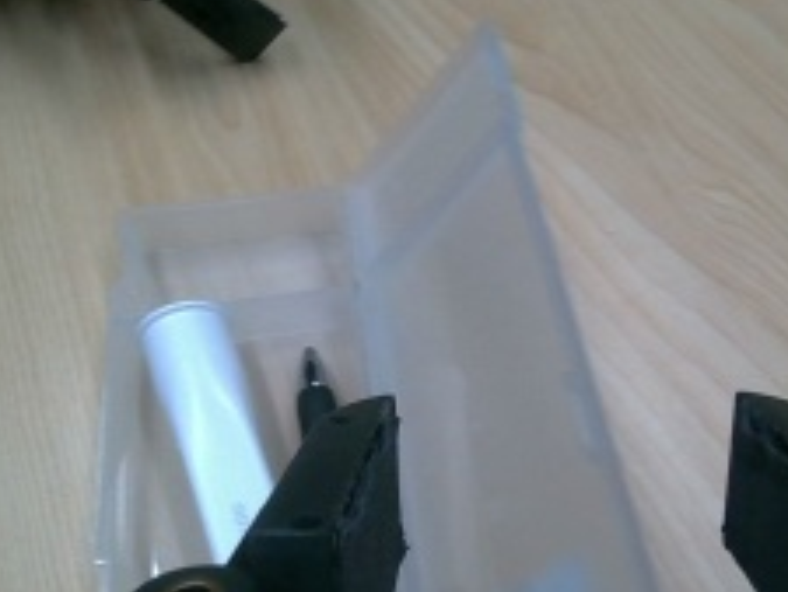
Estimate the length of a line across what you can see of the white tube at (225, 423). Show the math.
True size ≈ 2.0 cm
Edges: (176, 440), (252, 414)
Apparent size = √((252 - 176)² + (440 - 414)²) = 80 px
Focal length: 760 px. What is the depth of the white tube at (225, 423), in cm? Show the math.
Depth = focal length × true size / apparent size = 760 × 2.0 / 80 = 19.0 cm
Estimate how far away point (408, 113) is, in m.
0.29
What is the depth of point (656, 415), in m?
0.23
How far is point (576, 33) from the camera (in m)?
0.32
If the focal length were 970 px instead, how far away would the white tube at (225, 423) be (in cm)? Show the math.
Depth = focal length × true size / apparent size = 970 × 2.0 / 80 = 24.2 cm
